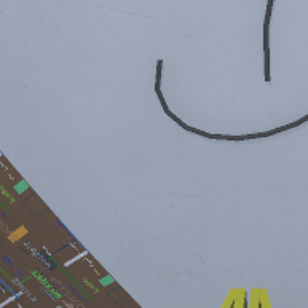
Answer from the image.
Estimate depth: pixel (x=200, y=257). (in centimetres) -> The camera is 46.2 cm from pixel (x=200, y=257).
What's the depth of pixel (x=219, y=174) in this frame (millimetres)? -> It's about 420 mm away.
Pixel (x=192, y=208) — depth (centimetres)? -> Close to 44.1 cm.
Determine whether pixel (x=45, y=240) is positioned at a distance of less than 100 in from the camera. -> yes
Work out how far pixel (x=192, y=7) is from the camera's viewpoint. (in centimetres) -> It's roughly 36.7 cm from the lens.
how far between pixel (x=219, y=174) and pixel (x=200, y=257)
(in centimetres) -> Approximately 8.9 cm.
